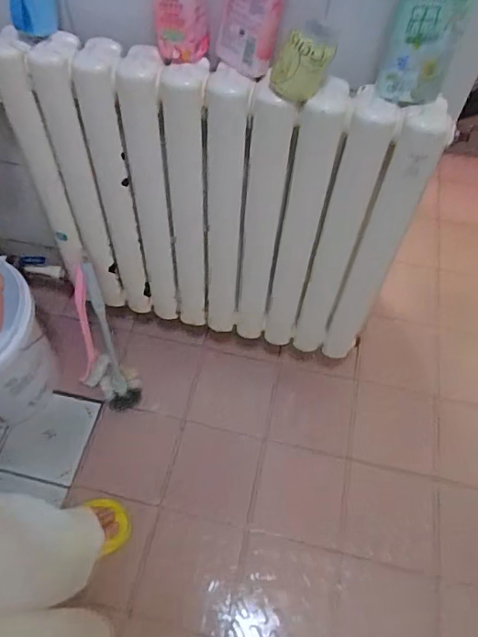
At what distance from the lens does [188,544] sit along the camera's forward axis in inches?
44.26

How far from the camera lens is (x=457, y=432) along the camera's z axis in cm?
125.6

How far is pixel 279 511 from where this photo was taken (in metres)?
1.156

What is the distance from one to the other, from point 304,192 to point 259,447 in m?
0.646

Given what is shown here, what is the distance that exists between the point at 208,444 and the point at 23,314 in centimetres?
50.8

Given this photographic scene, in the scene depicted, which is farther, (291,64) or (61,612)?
(61,612)

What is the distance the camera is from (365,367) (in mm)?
1299

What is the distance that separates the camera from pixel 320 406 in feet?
4.155

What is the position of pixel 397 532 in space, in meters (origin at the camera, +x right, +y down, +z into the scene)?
(0.335, 0.449, 1.132)

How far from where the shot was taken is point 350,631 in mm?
1058

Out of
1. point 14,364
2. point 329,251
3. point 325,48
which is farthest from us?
point 14,364

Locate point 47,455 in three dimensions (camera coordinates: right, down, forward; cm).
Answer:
(-43.7, 30.9, 119.2)

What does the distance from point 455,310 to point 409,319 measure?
14.8cm

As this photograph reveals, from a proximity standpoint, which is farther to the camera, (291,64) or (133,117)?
(133,117)

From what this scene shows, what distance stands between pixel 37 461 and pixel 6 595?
433 millimetres

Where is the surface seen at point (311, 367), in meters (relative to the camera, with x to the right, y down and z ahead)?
(0.181, 0.118, 1.295)

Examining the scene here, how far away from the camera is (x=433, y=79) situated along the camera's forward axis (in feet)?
2.125

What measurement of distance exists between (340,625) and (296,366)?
0.535 m

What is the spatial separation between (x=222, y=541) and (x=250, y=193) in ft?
2.410

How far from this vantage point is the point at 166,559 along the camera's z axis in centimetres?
111.1

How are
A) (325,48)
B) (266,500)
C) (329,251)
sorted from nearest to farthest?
1. (325,48)
2. (329,251)
3. (266,500)

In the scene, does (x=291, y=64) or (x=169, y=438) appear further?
(x=169, y=438)

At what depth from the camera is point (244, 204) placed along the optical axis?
88.6cm
